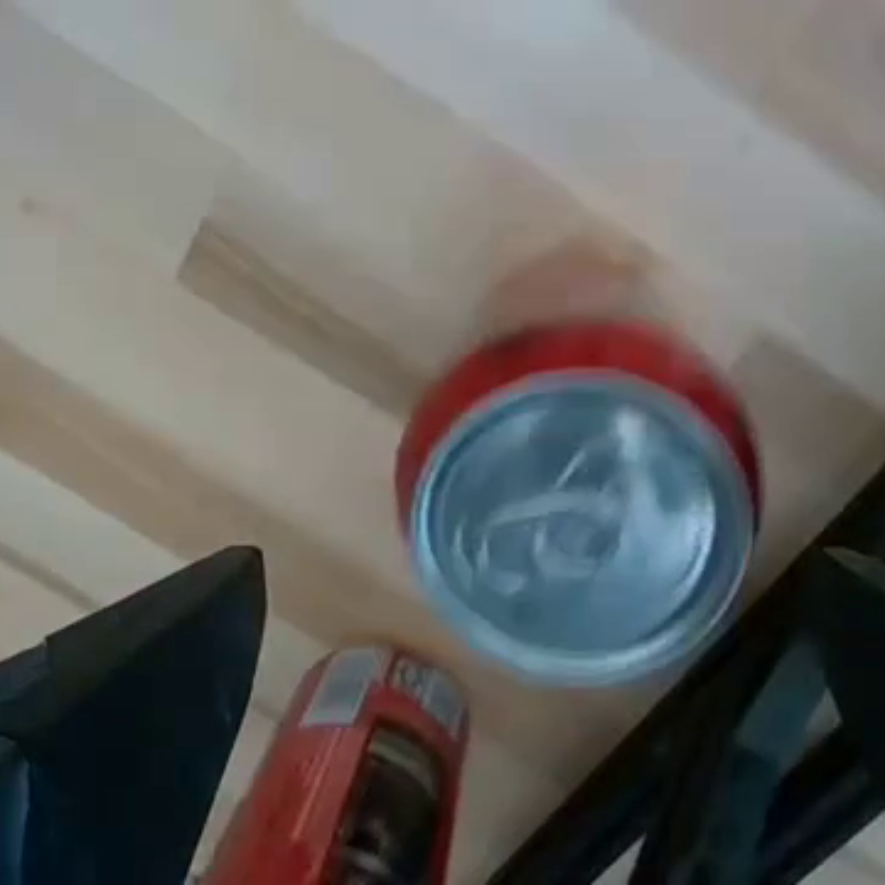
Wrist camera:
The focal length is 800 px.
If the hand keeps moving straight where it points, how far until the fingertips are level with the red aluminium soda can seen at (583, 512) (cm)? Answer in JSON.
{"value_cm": 1.7}
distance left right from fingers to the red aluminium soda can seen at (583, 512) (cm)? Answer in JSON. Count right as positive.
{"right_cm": 0.9}
